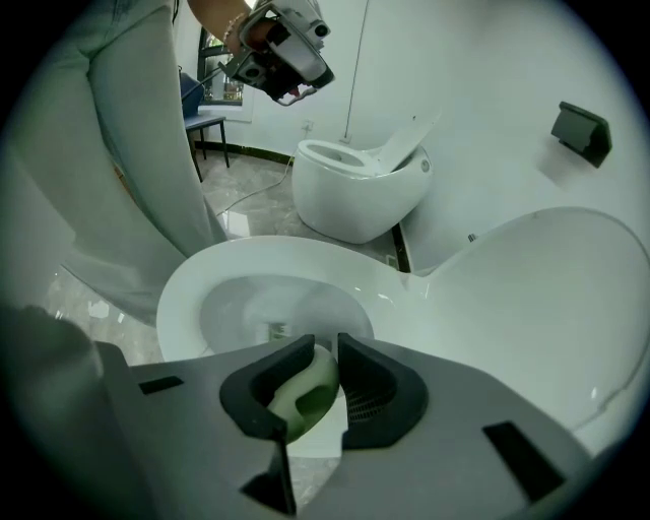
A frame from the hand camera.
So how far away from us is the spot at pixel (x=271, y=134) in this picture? 43.0 inches
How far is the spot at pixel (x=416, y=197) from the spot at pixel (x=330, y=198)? 15.8 inches
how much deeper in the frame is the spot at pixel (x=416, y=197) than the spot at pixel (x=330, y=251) 12.7 inches
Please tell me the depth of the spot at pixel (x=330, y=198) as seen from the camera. 26.6 inches
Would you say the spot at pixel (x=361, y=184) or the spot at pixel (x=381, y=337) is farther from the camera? the spot at pixel (x=361, y=184)
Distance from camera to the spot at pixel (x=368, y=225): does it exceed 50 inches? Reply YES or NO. NO
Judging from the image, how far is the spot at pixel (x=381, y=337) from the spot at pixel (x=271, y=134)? 63.3 inches
